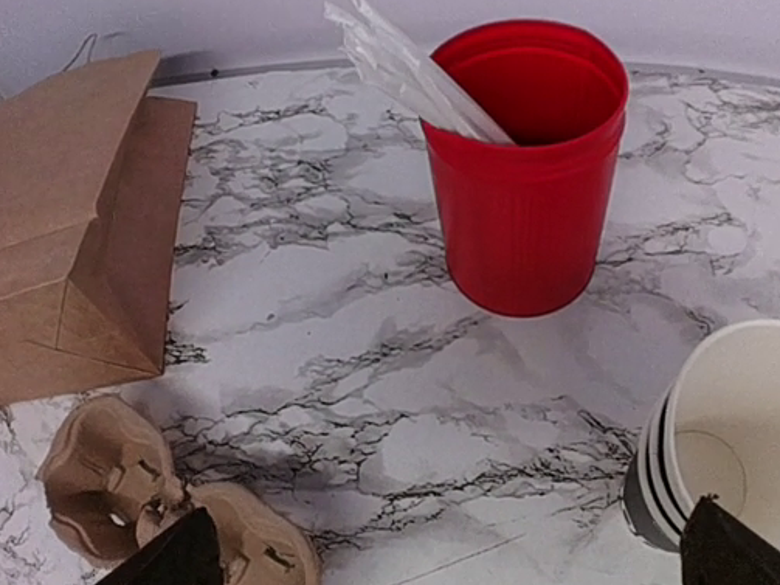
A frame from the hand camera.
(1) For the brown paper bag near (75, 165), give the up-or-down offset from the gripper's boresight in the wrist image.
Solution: Move 0.7 inches up.
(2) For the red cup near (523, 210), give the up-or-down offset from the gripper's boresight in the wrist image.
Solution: Move 0.2 inches up.
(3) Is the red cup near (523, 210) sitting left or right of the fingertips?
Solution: My answer: right.
